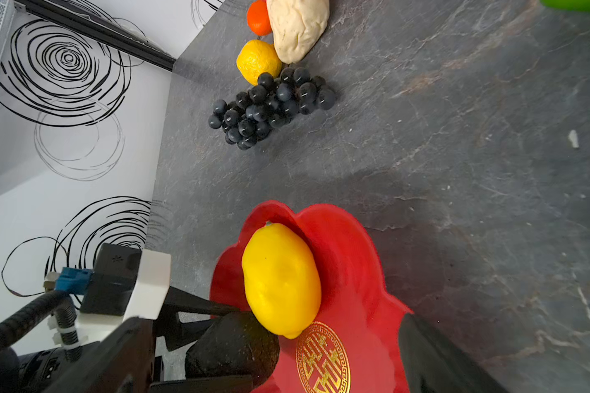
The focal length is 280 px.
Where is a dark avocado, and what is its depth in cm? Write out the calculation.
Pixel: (232, 347)
Opposite edges: (194, 342), (279, 350)
Apparent span = √((279 - 194)² + (350 - 342)²) = 85 px
Physical span ≈ 7.3 cm
Distance = focal length · physical span / apparent span = 280 · 7.3 / 85 = 24.0 cm
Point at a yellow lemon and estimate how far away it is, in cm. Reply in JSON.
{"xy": [280, 281], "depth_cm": 20.6}
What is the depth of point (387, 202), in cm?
21.9
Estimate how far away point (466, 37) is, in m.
0.195
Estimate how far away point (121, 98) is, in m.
0.784
